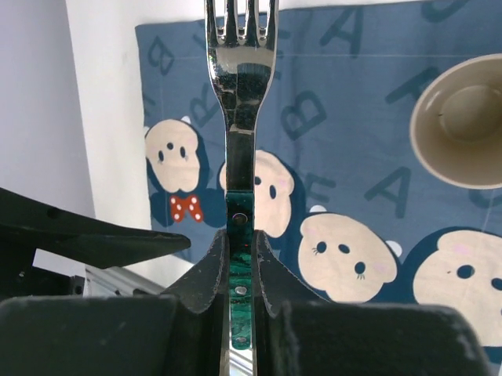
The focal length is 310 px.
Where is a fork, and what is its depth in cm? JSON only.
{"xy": [239, 78], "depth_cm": 11.1}
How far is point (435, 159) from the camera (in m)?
0.236
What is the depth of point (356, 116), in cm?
36.0
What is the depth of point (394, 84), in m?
0.331
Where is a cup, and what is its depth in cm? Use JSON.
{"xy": [463, 121], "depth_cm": 30.7}
